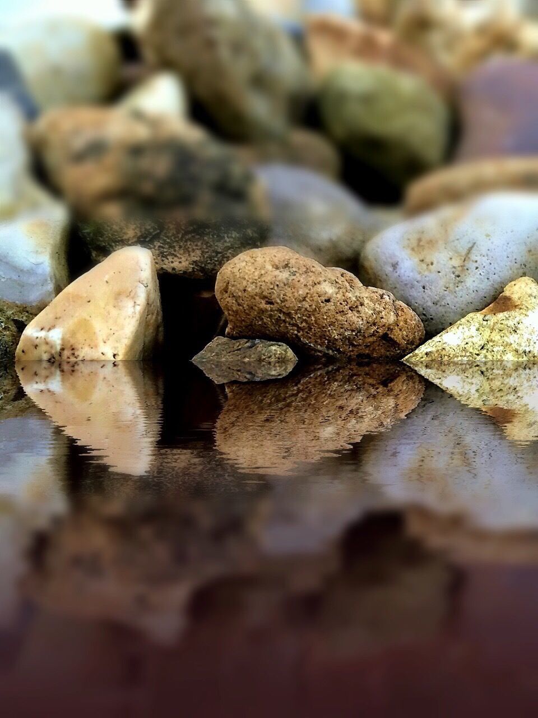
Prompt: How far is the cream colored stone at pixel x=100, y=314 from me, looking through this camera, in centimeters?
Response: Depth: 32.5 cm.

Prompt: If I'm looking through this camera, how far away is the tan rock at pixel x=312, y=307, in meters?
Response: Approximately 0.316 m.

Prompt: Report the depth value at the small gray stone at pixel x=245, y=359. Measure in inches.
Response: Roughly 12.4 in from the viewpoint.

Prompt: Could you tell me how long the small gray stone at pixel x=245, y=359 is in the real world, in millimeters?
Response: That's around 29 mm.

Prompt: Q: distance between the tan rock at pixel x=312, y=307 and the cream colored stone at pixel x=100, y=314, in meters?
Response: 0.061 m

